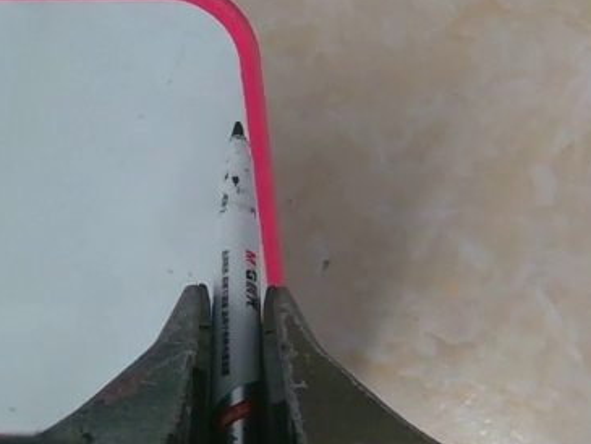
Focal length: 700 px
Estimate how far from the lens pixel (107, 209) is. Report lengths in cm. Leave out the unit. 27
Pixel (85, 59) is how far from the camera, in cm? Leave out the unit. 23
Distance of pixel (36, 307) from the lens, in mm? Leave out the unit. 318
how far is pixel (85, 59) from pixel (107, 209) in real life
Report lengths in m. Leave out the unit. 0.07
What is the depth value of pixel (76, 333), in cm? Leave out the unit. 33
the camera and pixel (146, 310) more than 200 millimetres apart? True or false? true
